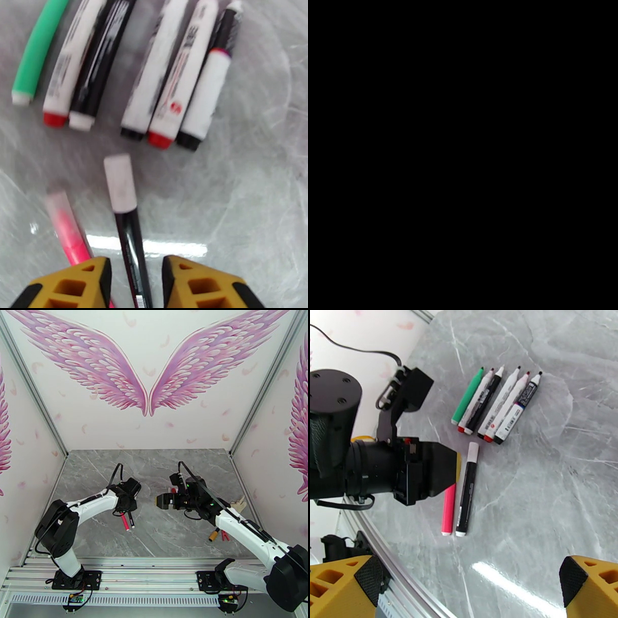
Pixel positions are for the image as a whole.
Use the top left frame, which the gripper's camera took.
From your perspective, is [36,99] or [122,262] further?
[122,262]

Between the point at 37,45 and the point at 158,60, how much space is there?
0.073 metres

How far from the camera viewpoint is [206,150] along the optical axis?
13.8 cm

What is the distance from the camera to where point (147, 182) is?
0.437 feet

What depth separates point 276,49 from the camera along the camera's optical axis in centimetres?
14.0

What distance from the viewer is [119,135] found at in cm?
12.7

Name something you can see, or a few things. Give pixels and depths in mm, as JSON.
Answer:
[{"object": "white cap", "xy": [119, 182], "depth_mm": 120}, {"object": "black pen", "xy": [130, 238], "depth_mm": 122}, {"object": "pink pen", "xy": [70, 228], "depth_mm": 118}]

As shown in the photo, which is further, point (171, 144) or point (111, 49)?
point (171, 144)

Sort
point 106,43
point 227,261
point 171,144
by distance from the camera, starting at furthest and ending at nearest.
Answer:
point 227,261
point 171,144
point 106,43

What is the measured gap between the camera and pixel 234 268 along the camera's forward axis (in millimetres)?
156

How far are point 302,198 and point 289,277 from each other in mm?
108

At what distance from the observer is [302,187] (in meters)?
0.160

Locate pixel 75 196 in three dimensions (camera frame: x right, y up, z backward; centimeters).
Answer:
(-4.9, -2.7, -12.6)

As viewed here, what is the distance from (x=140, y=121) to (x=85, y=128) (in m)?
0.031

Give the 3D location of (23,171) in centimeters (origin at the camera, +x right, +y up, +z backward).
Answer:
(-8.4, -1.1, -11.8)

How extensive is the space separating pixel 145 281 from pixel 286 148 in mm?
152

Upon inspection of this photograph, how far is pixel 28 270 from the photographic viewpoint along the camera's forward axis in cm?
12.5

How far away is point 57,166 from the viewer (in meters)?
0.122
